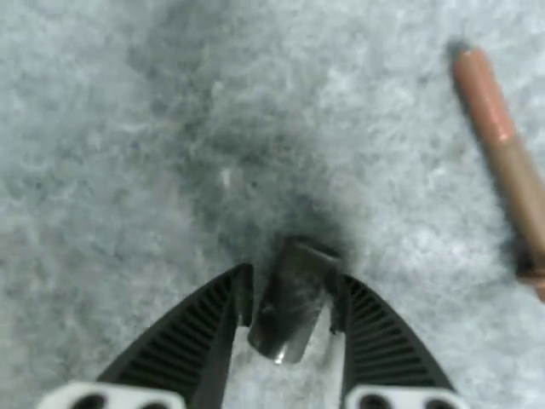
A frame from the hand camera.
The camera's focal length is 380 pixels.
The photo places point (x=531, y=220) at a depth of 105 mm.
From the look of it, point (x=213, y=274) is 121 mm from the camera.
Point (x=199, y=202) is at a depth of 120 mm.
